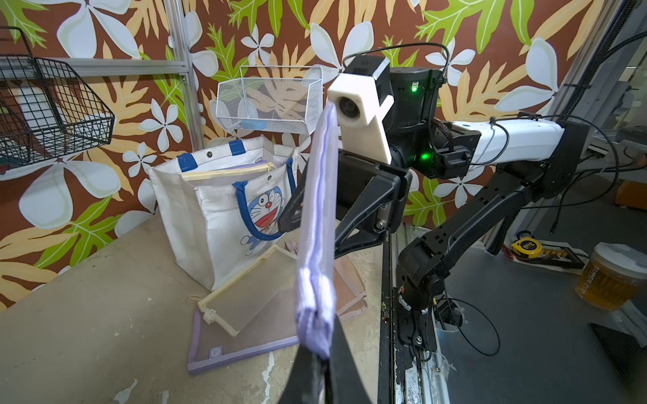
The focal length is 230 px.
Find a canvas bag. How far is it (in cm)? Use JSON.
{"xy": [221, 213], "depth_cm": 44.5}
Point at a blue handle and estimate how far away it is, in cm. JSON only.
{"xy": [243, 208], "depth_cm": 44.4}
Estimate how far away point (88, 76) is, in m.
0.499
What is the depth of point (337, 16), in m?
0.560
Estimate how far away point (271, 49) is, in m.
0.638
